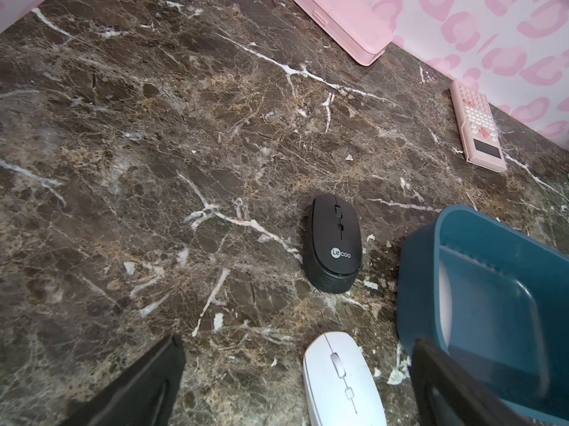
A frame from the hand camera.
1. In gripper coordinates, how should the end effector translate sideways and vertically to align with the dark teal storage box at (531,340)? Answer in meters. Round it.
Right by 0.30 m, down by 0.18 m.
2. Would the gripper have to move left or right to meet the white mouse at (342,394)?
Right.
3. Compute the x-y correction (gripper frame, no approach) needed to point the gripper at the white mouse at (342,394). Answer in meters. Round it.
Right by 0.04 m, down by 0.12 m.
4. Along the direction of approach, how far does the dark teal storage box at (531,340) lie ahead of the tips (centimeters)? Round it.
~14 cm.
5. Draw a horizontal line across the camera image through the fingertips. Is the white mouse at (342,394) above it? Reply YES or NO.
NO.
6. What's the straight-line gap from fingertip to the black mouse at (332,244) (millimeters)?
~138 mm.
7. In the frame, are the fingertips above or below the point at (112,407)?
Above.
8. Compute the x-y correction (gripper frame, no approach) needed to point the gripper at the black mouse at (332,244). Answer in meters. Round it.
Right by 0.04 m, down by 0.04 m.
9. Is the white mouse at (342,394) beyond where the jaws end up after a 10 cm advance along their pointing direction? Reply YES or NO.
NO.
